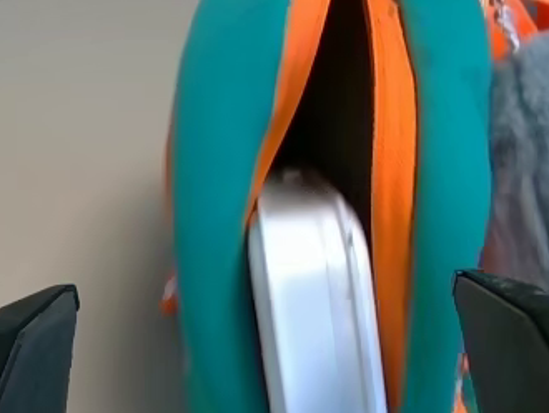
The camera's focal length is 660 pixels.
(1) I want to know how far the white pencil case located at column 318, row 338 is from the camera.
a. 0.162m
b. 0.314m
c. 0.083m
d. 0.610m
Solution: a. 0.162m
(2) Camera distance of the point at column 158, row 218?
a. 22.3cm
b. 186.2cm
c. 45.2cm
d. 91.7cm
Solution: c. 45.2cm
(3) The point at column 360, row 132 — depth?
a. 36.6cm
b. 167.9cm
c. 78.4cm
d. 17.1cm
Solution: d. 17.1cm
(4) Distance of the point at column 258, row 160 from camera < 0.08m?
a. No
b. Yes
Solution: a. No
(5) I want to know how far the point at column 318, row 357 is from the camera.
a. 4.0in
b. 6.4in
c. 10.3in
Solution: b. 6.4in
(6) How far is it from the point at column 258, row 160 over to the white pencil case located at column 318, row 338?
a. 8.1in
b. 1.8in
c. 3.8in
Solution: b. 1.8in
